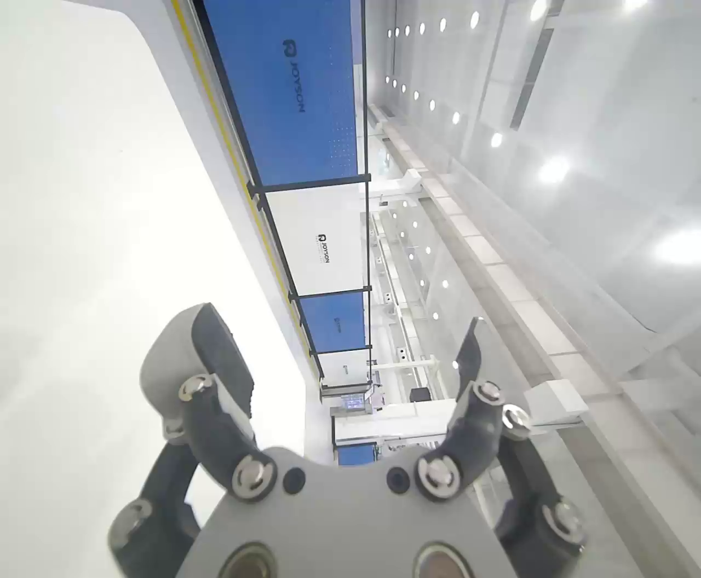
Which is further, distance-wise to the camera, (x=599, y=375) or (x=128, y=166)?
(x=599, y=375)

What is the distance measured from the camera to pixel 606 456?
2520 mm

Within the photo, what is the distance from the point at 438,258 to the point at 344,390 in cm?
353.5

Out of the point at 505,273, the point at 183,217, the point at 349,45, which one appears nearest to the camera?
the point at 183,217

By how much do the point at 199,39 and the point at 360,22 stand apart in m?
1.033

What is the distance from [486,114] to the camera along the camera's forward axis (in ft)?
13.421

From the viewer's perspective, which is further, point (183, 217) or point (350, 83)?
point (350, 83)

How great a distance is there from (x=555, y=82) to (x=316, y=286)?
3.961 m

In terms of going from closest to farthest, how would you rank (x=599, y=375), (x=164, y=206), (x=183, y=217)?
(x=164, y=206) → (x=183, y=217) → (x=599, y=375)

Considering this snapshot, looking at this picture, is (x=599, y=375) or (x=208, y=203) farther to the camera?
(x=599, y=375)

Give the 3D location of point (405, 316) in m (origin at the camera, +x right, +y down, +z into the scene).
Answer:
(1.467, 0.273, 6.072)

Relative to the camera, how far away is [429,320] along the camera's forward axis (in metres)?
5.979

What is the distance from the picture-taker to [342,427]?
379.5 cm

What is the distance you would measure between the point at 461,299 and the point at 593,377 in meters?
2.391

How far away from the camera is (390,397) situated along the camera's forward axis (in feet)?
16.184

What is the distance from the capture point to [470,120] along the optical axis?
4.455 meters

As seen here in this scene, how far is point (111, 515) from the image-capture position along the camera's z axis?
19.5cm

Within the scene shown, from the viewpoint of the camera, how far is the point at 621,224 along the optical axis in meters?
2.521

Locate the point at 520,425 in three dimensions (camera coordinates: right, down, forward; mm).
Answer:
(56, 38, 78)

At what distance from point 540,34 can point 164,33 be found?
443.9 centimetres

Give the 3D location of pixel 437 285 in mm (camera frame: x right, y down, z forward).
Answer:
(2103, -432, 5697)

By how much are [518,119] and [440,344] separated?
4120mm

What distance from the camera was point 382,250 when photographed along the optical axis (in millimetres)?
6556
